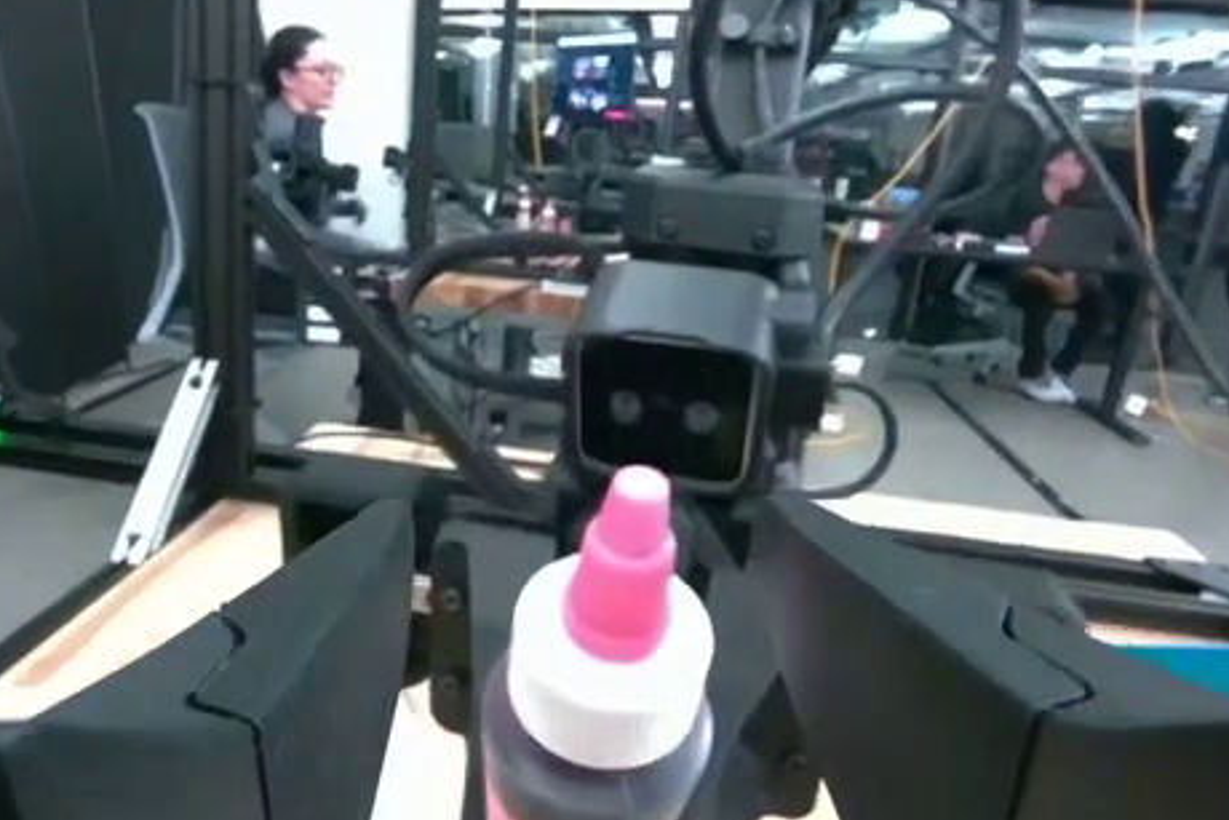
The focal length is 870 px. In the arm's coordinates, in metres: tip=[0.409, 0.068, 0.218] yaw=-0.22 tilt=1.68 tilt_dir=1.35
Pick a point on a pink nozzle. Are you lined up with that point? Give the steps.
Pink nozzle: pixel (626, 567)
Where the gripper would land if it went straight down: (609, 543)
Offset right in the image ≈ 0.001 m
Offset up in the image ≈ -0.005 m
Image right, in the arm's axes = (cos(yaw), sin(yaw)) = (cos(-0.22), sin(-0.22)) = (0.976, -0.218)
Image up, in the arm's axes = (-sin(yaw), cos(yaw)) = (0.218, 0.976)
Move = offset right × image right + offset up × image up = 0.001 × (0.976, -0.218) + (-0.005) × (0.218, 0.976) = (0.000, -0.005) m
Target = tip + move = (0.409, 0.068) + (0.000, -0.005) = (0.409, 0.063) m
Length of the move = √(0.000² + (-0.005)²) = 0.005 m
Lined up (within 0.02 m)? 0.005 < 0.02, so yes
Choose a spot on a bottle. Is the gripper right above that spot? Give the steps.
Bottle: pixel (597, 719)
Where the gripper would land if it went straight down: (609, 543)
Offset right in the image ≈ -0.001 m
Offset up in the image ≈ -0.007 m
Image right, in the arm's axes = (cos(yaw), sin(yaw)) = (cos(-0.22), sin(-0.22)) = (0.976, -0.218)
Image up, in the arm's axes = (-sin(yaw), cos(yaw)) = (0.218, 0.976)
Move = offset right × image right + offset up × image up = -0.001 × (0.976, -0.218) + (-0.007) × (0.218, 0.976) = (-0.003, -0.007) m
Target = tip + move = (0.409, 0.068) + (-0.003, -0.007) = (0.406, 0.061) m
Length of the move = √((-0.003)² + (-0.007)²) = 0.008 m
Lined up (within 0.02 m)? 0.008 < 0.02, so yes
